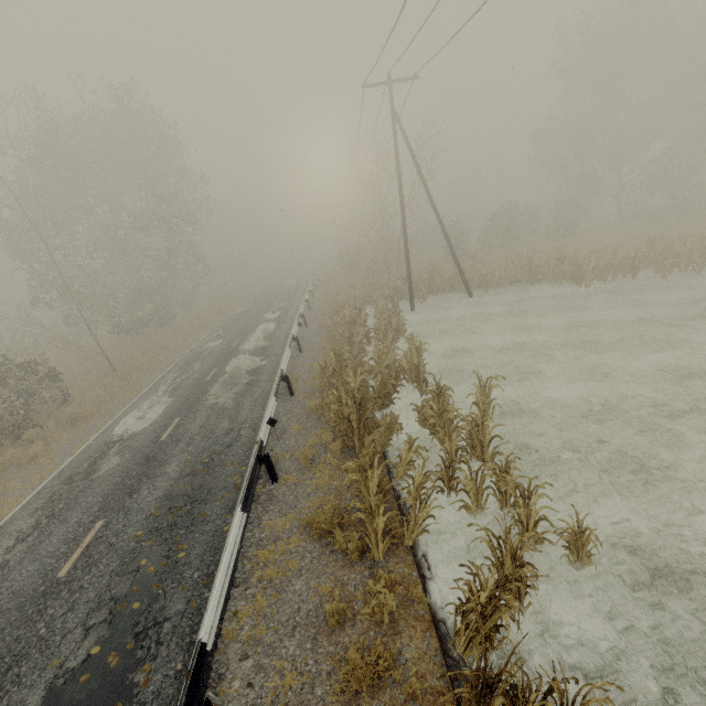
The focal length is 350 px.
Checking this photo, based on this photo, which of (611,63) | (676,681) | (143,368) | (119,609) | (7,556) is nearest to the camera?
(676,681)

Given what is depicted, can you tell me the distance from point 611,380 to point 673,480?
4.49 m

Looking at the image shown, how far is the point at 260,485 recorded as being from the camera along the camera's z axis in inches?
362

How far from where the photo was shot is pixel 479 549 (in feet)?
22.8

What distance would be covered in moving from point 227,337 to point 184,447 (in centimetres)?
1393

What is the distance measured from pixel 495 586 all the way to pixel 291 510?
478cm

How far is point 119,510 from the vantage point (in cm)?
912

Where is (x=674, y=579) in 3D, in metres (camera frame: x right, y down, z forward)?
(5.23, 3.69, 5.74)

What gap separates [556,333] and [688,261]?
921cm

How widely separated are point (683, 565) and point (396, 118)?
20684 mm

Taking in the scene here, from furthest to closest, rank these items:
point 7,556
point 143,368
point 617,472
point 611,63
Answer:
point 611,63, point 143,368, point 7,556, point 617,472

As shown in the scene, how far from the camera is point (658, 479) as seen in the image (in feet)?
24.8

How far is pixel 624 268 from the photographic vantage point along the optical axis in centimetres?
1908

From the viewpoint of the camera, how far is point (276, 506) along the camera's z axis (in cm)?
841

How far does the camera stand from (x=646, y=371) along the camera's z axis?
37.0ft

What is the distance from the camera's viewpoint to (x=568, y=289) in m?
19.7

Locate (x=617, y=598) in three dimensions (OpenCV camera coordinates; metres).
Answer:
(4.24, 3.94, 5.67)

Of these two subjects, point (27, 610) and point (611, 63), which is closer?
point (27, 610)

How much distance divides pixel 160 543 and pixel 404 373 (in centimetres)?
951

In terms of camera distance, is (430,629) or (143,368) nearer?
(430,629)

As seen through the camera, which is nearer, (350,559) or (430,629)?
(430,629)

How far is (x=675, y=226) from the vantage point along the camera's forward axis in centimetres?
2616
